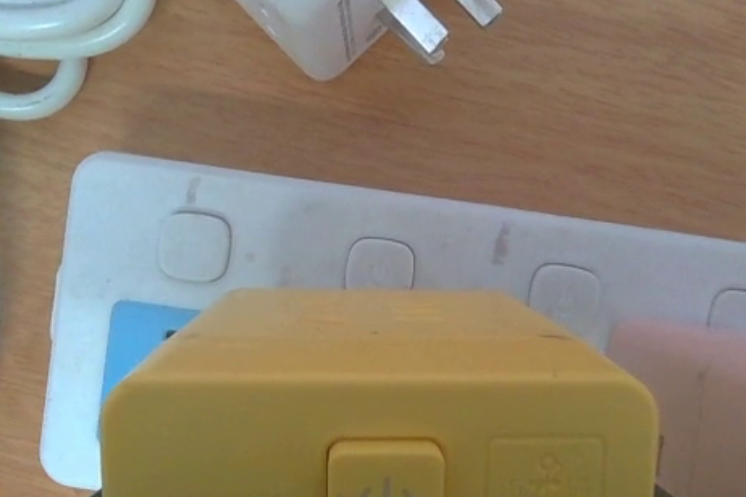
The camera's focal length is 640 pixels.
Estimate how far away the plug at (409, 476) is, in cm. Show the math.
Real size ≈ 5.7 cm
Endpoints: (102, 476), (653, 476)
Size in the image = 653 - 102 = 551 px
Depth = focal length · real size / size in the image = 640 · 5.7 / 551 = 6.6 cm
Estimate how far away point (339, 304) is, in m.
0.11
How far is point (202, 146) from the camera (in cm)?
17.1
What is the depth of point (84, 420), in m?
0.14
